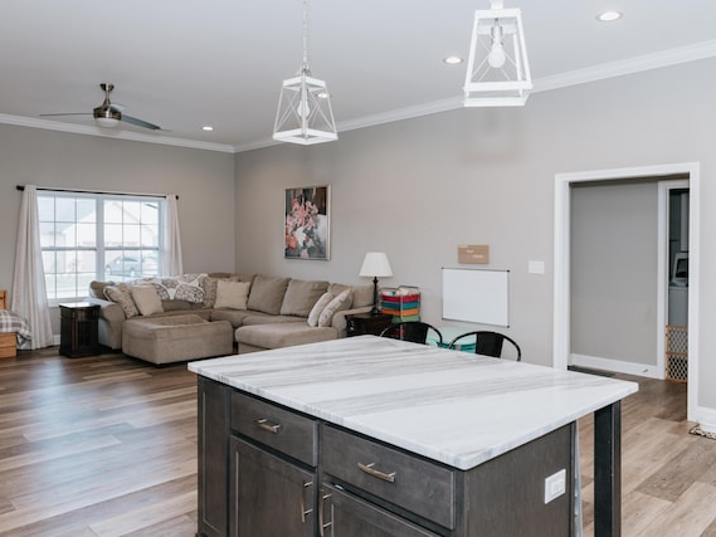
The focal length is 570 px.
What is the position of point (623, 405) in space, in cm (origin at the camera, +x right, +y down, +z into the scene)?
(223, 115, 476)

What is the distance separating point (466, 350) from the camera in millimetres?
5139

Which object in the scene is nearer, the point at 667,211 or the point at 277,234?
the point at 667,211

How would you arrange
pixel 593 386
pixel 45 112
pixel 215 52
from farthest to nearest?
pixel 45 112 → pixel 215 52 → pixel 593 386

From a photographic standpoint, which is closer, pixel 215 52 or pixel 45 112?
pixel 215 52

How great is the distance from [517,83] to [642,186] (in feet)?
15.2

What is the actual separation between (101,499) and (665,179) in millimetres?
5559

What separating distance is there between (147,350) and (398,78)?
3.87 m

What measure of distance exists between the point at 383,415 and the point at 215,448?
95cm

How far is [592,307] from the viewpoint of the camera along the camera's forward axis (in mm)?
6334

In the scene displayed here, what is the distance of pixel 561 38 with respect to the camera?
13.2 feet

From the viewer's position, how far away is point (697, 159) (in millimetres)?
4202

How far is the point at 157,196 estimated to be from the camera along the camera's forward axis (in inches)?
320

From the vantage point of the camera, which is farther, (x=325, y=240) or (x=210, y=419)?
(x=325, y=240)

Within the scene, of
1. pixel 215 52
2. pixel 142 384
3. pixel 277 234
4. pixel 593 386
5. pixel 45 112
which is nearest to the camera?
pixel 593 386

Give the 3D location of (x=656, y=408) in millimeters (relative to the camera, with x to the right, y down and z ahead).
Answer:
(2481, 1162, 4718)

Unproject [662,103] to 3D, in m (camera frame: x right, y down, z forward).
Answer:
(2.34, -1.27, 4.36)

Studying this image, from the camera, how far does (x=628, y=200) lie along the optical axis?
5983 millimetres

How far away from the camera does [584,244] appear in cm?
635

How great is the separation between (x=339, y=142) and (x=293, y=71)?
7.56ft

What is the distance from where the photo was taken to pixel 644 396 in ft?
16.6

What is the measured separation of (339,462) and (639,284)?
5.13 m

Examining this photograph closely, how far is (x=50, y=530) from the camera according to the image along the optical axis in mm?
2712
